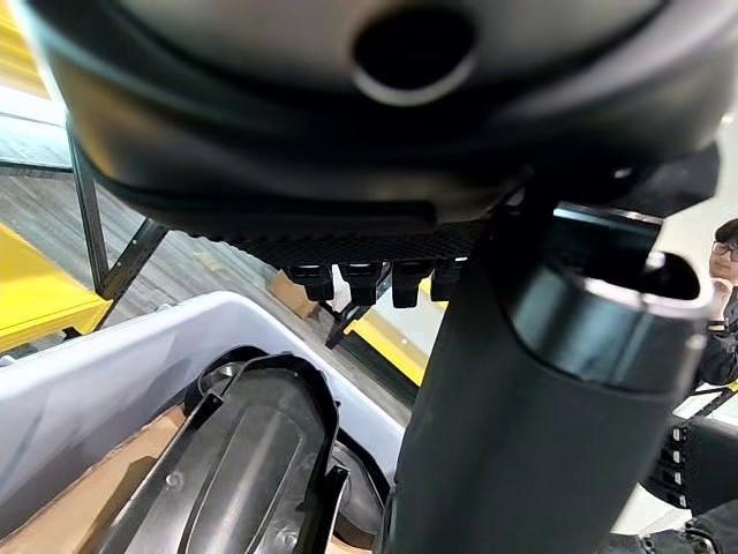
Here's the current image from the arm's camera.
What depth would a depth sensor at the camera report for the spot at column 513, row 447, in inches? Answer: ~2.6 inches
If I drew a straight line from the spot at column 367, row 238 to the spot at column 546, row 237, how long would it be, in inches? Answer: ~1.5 inches
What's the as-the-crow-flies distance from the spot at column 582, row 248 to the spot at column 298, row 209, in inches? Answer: ~2.0 inches
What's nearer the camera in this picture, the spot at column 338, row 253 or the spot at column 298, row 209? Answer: the spot at column 298, row 209
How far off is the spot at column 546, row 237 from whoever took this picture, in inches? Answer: ~2.4 inches
